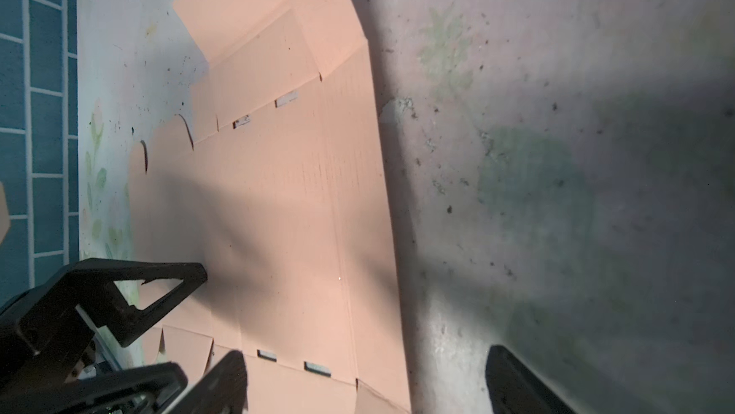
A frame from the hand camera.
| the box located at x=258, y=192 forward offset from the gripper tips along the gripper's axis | 104 mm |
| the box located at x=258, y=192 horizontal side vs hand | Left |
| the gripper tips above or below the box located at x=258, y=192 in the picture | Below |
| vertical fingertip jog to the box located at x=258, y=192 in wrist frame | Up: 9 mm |
